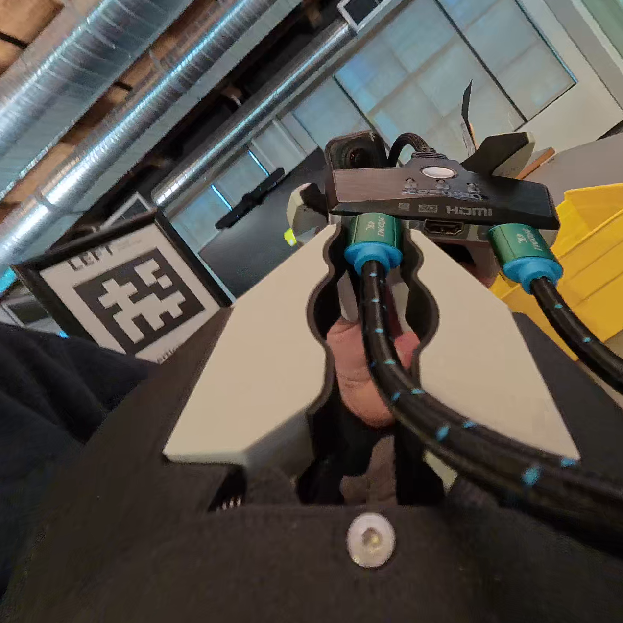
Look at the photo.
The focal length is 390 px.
is the switch near column 442, row 201 behind the yellow bin near column 612, row 257 depth-wise
No
Estimate the distance between the camera and the framed black-and-white marker board near column 123, row 300.
Approx. 74.5 centimeters
How much distance separates the camera from the point at column 11, row 572?
Approx. 26.2 centimeters
how far away is the switch near column 442, row 201 from the point at column 291, row 290
Approx. 8.0 centimeters
